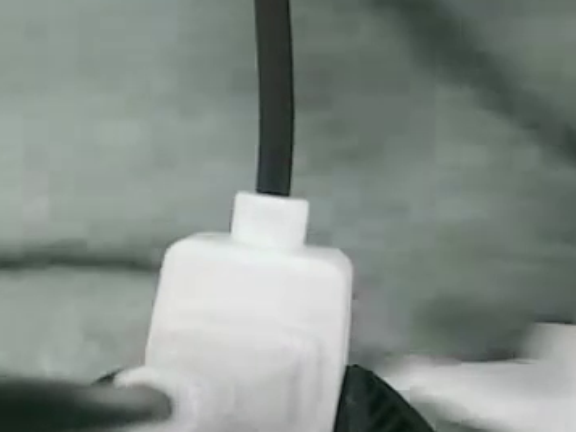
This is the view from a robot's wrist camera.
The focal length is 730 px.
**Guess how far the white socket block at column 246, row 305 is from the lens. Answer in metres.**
From where the picture was taken, the white socket block at column 246, row 305 is about 0.123 metres away.

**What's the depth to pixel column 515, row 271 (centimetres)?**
The z-distance from the camera to pixel column 515, row 271 is 19.1 centimetres.

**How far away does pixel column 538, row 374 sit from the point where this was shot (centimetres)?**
The distance between the lens and pixel column 538, row 374 is 18.0 centimetres.

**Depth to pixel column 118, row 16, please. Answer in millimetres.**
In this image, the depth of pixel column 118, row 16 is roughly 180 millimetres.

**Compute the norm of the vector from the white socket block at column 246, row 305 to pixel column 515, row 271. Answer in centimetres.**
In the real scene, the white socket block at column 246, row 305 and pixel column 515, row 271 are separated by 9.6 centimetres, point to point.

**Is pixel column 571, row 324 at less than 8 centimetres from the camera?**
no

